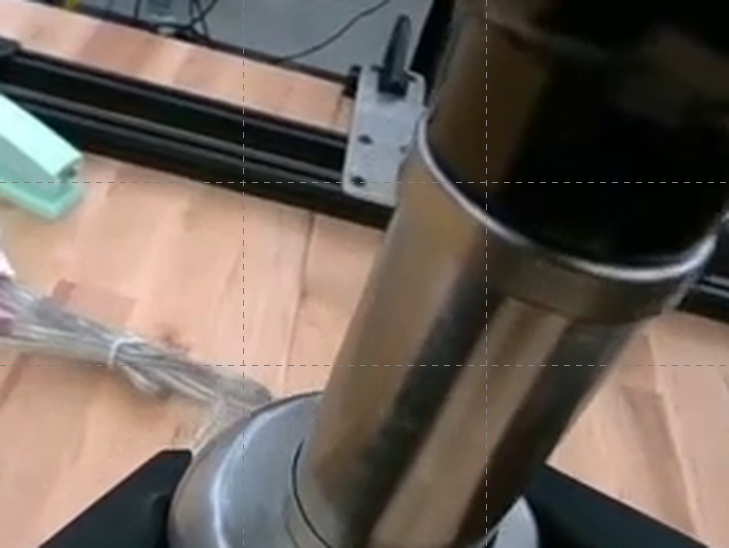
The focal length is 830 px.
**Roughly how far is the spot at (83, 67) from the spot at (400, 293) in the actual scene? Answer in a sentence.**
I'd say 48cm.

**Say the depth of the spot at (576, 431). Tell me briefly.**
Maybe 42cm.

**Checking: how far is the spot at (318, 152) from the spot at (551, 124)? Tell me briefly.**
Estimated: 46cm.

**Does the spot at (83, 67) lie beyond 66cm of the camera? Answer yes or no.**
No.

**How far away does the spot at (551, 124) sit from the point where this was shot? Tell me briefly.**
5cm from the camera.

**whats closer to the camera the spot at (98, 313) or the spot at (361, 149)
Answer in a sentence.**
The spot at (98, 313) is closest.

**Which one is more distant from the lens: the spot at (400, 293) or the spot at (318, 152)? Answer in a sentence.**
The spot at (318, 152) lies farther out.

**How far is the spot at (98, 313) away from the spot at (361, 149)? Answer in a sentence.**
It's about 20cm.

